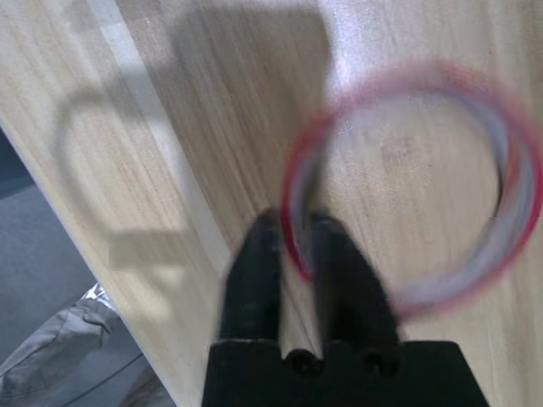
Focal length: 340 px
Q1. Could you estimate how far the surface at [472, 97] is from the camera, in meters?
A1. 0.114 m

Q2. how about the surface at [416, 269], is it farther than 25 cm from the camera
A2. No

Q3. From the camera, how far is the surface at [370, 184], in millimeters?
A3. 125 mm

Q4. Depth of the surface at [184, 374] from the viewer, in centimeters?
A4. 14.9 cm

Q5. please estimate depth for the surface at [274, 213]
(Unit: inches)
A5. 5.0 in

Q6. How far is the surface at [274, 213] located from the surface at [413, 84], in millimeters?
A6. 65 mm

